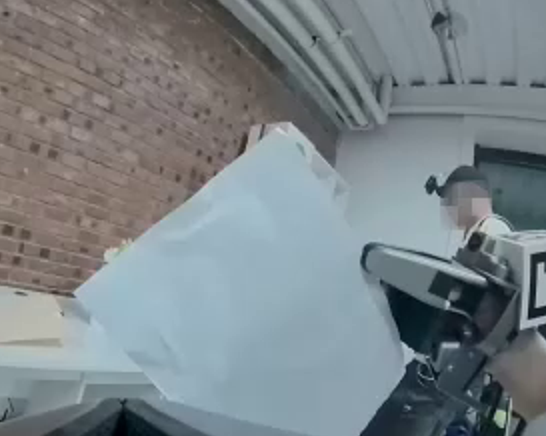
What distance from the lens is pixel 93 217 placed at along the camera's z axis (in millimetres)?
1150

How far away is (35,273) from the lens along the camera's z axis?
0.939 meters

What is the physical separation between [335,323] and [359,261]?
0.058 metres

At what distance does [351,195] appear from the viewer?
9.239 ft

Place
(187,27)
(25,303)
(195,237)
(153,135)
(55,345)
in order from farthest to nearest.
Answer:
1. (187,27)
2. (153,135)
3. (25,303)
4. (55,345)
5. (195,237)

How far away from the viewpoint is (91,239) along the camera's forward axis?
1151 mm

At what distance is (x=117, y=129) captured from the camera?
47.73 inches

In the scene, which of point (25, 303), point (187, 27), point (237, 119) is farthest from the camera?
point (237, 119)

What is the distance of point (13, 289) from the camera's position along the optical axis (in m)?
0.832

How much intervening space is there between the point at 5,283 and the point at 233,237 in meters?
1.164

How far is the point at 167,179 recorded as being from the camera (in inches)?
58.19

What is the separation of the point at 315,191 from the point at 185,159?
1.406m

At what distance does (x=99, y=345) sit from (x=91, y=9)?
1.413m

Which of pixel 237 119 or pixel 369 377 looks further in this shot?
pixel 237 119

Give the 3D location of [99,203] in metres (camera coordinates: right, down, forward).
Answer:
(-0.739, -0.081, 1.170)

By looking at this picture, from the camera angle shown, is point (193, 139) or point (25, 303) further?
point (193, 139)

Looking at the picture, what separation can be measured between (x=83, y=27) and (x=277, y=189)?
134.7 centimetres

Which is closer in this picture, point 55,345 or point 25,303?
point 55,345

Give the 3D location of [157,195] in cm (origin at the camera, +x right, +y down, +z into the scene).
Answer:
(-55.8, -12.4, 143.6)

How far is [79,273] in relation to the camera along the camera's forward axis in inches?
43.78

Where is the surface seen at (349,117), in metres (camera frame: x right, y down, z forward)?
(0.687, -0.860, 2.810)

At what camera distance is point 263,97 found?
2.086 meters

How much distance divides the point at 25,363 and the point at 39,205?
0.721 metres
